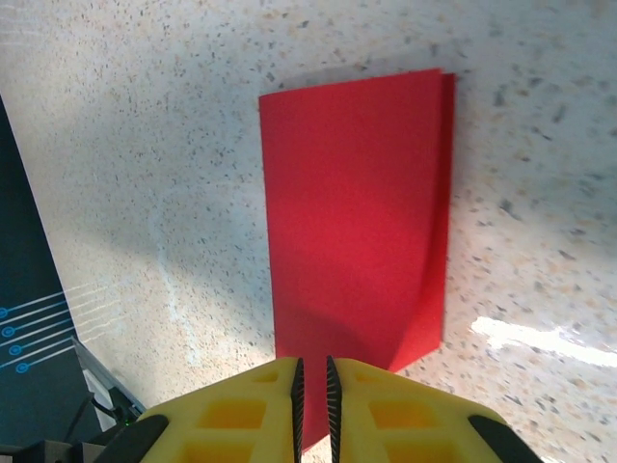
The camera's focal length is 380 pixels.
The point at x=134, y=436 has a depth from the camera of 5.7 cm.
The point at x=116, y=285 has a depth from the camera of 42.1 cm.
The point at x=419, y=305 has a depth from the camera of 14.1 cm.
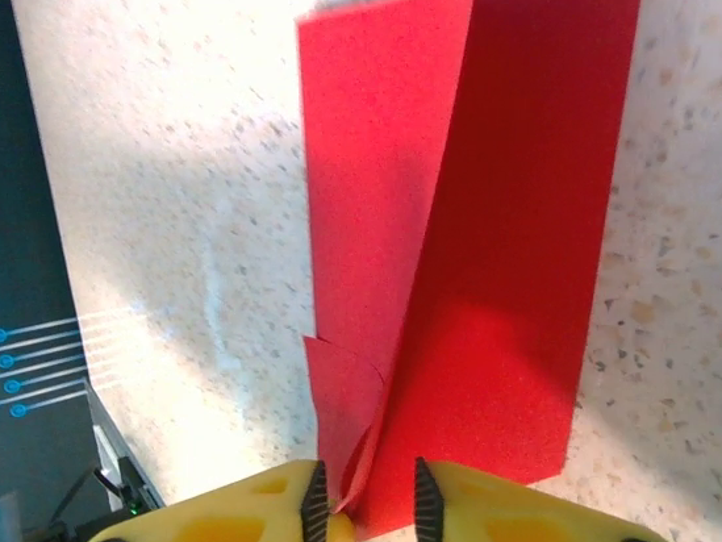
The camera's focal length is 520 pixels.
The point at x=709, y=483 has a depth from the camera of 8.4 cm.
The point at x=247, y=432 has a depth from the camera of 25.3 cm.
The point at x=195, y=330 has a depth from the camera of 28.7 cm.
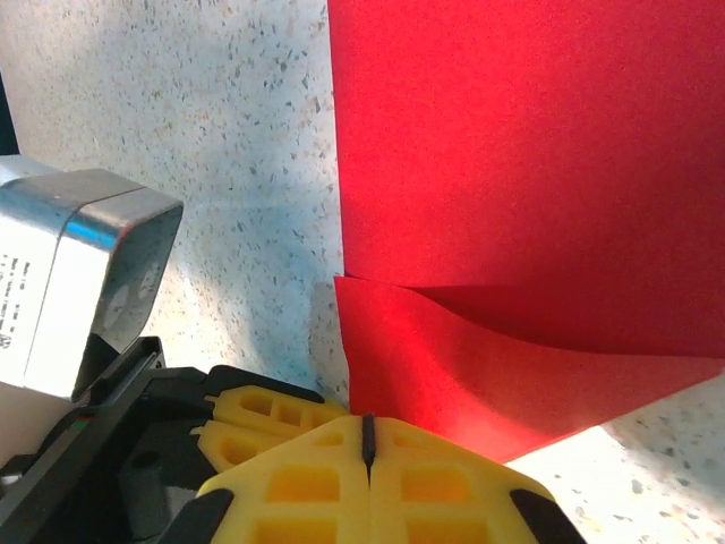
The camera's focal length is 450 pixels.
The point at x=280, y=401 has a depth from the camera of 14.2 cm.
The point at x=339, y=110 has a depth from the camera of 12.7 cm.
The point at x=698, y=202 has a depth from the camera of 7.2 cm.
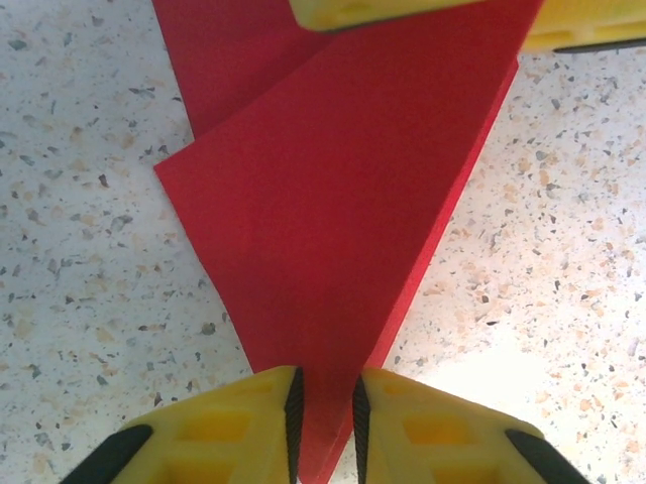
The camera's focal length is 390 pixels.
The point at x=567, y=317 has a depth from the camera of 11.3 cm.
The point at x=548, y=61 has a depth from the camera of 11.3 cm.
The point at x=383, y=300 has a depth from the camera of 9.6 cm.
